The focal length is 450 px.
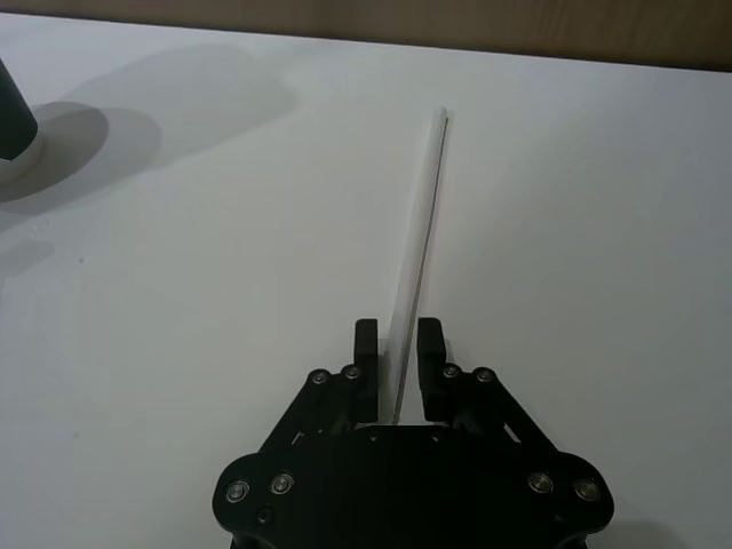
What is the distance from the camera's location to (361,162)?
0.250 m

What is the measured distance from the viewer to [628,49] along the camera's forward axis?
0.931ft

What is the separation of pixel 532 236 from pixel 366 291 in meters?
0.088

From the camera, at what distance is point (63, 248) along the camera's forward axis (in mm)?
217

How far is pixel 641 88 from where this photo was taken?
28.3cm

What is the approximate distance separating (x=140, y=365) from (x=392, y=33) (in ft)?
0.886

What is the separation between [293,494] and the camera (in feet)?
0.342

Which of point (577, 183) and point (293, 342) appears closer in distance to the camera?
point (293, 342)

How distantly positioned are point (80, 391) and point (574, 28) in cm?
33.5

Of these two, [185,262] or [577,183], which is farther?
[577,183]

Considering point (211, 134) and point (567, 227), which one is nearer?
point (567, 227)

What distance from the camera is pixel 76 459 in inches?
6.32

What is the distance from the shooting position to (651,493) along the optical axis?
0.503ft

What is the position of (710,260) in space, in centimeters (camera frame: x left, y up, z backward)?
(-16.3, 0.7, -21.1)

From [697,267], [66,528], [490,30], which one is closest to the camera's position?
[66,528]

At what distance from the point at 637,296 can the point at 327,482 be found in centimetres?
16.5

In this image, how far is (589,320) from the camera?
193 mm

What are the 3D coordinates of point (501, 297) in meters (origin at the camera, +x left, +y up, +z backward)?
(-0.060, -0.011, -0.201)

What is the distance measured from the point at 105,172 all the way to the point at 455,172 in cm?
19.3

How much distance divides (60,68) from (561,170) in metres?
0.335

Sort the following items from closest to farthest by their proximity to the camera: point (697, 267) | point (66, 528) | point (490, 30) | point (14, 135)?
point (66, 528) → point (697, 267) → point (14, 135) → point (490, 30)

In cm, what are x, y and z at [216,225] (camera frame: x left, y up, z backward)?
(7.6, 2.4, -22.5)

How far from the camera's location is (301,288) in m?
0.205
